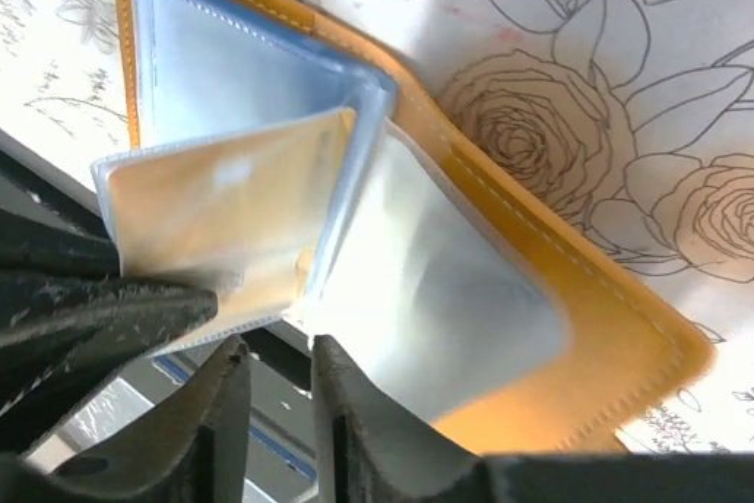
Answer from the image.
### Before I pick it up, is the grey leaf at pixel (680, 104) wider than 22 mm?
No.

